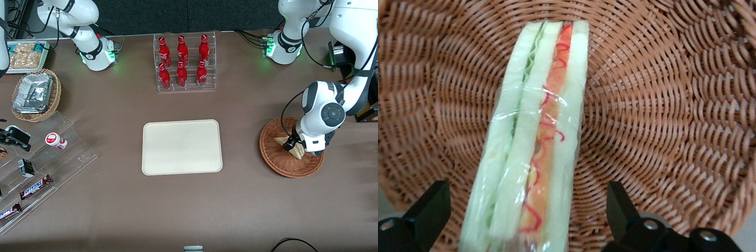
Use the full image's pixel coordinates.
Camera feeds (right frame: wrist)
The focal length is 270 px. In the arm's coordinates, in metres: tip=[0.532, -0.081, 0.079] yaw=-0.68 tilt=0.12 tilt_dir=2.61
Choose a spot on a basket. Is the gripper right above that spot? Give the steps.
Basket: pixel (672, 68)
Going straight down, the gripper lands at: (531, 184)
Gap right in the picture ≈ 0.099 m
Gap up in the picture ≈ 0.066 m
Picture right, in the arm's axes = (cos(yaw), sin(yaw)) = (cos(-0.68), sin(-0.68)) = (0.778, -0.629)
Picture up, in the arm's axes = (-sin(yaw), cos(yaw)) = (0.629, 0.778)
Move = gap right × picture right + gap up × picture up = 0.099 × (0.778, -0.629) + 0.066 × (0.629, 0.778) = (0.119, -0.011) m
Target = tip + move = (0.532, -0.081) + (0.119, -0.011) = (0.651, -0.092) m
Distance to move = √(0.119² + (-0.011)²) = 0.120 m
Lined up (within 0.02 m)? 0.120 ≥ 0.02, so no
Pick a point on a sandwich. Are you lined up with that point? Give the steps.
Sandwich: pixel (538, 150)
Going straight down, the gripper lands at: (531, 184)
Gap right in the picture ≈ 0.008 m
Gap up in the picture ≈ 0.031 m
Picture right, in the arm's axes = (cos(yaw), sin(yaw)) = (cos(-0.68), sin(-0.68)) = (0.778, -0.629)
Picture up, in the arm's axes = (-sin(yaw), cos(yaw)) = (0.629, 0.778)
Move = gap right × picture right + gap up × picture up = 0.008 × (0.778, -0.629) + 0.031 × (0.629, 0.778) = (0.026, 0.019) m
Target = tip + move = (0.532, -0.081) + (0.026, 0.019) = (0.558, -0.062) m
Distance to move = √(0.026² + 0.019²) = 0.032 m
Lined up (within 0.02 m)? 0.032 ≥ 0.02, so no
